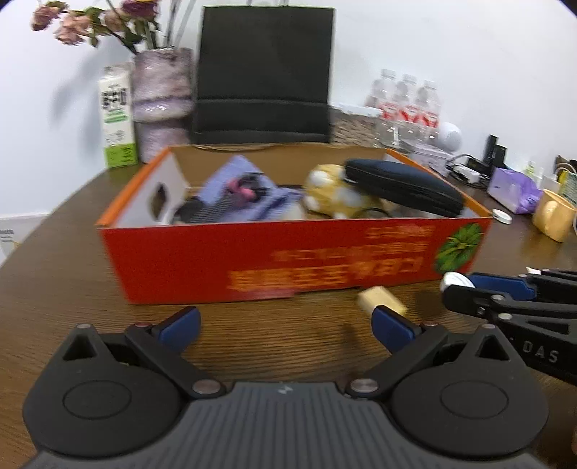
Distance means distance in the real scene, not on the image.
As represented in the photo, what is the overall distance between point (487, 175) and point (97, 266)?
36.21 inches

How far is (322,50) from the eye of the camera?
406 mm

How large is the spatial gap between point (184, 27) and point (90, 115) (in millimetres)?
330

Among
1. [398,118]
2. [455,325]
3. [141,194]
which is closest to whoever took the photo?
[455,325]

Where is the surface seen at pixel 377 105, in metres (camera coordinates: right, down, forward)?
(0.207, -0.312, 0.535)

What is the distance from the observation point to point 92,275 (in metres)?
0.212

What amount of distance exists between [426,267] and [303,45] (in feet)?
1.441

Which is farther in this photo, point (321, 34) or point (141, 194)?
point (321, 34)

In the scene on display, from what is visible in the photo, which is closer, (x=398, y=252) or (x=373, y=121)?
(x=398, y=252)

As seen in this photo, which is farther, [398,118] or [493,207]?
[398,118]

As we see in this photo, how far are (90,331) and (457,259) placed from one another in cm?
27.7

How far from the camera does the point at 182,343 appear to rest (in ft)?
0.385

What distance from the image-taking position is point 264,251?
0.573 ft

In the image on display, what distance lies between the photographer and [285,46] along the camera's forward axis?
40.5 centimetres

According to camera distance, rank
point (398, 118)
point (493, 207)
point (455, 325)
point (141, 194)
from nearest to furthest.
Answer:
point (455, 325), point (141, 194), point (493, 207), point (398, 118)

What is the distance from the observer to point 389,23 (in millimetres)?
457

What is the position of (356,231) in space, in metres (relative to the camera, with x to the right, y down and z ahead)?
(0.047, -0.007, 0.177)

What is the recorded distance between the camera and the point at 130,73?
0.411 m

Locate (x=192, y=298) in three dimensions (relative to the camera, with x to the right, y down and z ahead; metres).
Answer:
(-0.070, 0.043, 0.189)

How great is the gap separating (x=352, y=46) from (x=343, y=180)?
1.482 feet

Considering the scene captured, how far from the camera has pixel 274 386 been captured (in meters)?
0.060

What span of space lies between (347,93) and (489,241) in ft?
1.505

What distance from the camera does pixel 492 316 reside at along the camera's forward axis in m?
0.117
